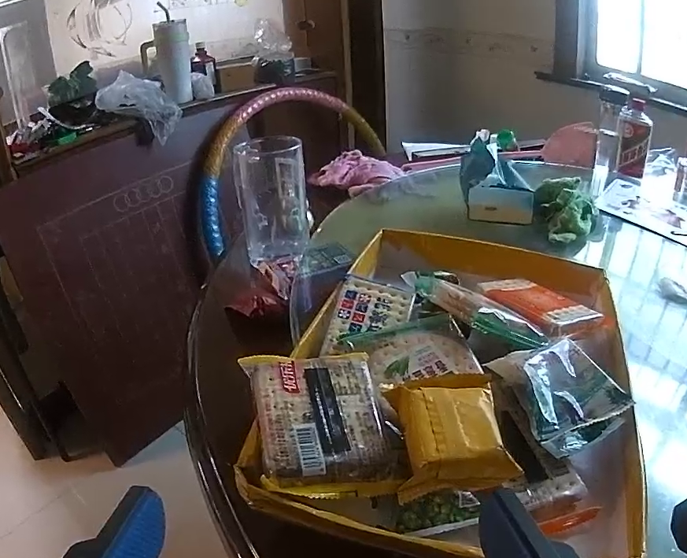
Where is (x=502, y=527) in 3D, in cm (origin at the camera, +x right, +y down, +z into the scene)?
(3.5, 5.1, 8.9)

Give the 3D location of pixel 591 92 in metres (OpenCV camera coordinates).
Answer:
(0.919, -0.734, 1.561)

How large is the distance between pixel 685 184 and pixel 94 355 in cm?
147.6

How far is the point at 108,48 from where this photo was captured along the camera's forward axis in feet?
3.855

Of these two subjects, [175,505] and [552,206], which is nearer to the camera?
[552,206]

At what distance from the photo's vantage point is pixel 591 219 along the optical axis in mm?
630

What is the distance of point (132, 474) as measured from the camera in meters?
1.167

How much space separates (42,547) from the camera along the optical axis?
92.9 centimetres

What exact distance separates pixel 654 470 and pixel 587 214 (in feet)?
1.298

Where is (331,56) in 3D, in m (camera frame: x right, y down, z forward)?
(-0.036, -0.859, 1.723)

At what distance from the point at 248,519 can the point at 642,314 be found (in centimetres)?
43.1

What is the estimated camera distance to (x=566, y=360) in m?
0.289

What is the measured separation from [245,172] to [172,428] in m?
1.062

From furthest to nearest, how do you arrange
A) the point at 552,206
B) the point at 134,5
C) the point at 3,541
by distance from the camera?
the point at 134,5, the point at 3,541, the point at 552,206

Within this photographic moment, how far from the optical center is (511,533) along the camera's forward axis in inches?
3.34

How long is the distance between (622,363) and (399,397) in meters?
0.180

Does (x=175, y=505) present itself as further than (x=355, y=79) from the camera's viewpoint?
No

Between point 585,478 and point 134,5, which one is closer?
point 585,478

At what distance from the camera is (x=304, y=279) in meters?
0.491

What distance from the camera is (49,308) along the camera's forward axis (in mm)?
1070

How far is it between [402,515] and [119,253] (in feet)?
3.843

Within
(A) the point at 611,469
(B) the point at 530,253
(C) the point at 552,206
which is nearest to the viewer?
(A) the point at 611,469

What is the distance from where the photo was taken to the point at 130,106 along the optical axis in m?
1.187
